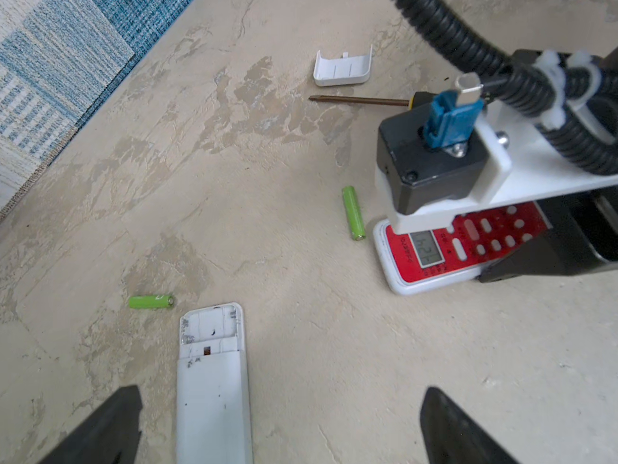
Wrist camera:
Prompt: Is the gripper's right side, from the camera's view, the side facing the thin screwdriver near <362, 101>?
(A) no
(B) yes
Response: B

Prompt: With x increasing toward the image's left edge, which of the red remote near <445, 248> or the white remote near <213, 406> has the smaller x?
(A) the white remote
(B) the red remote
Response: B

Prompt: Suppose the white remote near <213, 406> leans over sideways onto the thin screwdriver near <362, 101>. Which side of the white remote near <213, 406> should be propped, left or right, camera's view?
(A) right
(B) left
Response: A

